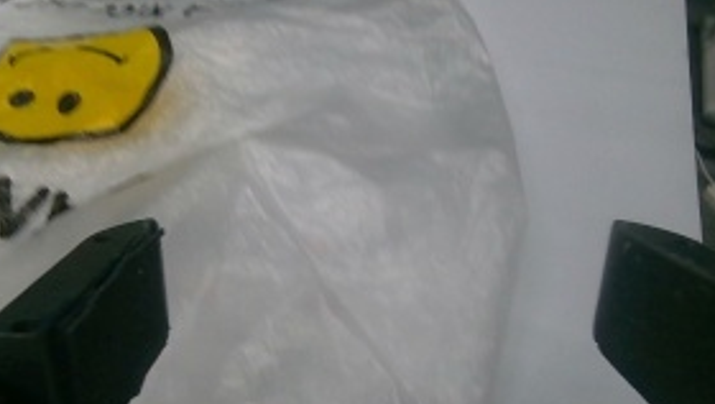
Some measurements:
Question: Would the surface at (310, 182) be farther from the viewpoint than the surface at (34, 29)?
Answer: no

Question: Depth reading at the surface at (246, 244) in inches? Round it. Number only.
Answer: 8

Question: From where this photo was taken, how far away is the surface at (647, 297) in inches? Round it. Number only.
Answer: 3

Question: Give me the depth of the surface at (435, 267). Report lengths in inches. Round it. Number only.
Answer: 7

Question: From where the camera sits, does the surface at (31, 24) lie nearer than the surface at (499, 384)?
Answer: no

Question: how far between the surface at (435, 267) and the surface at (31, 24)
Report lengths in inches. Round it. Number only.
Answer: 10

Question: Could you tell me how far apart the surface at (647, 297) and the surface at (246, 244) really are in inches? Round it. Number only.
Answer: 5

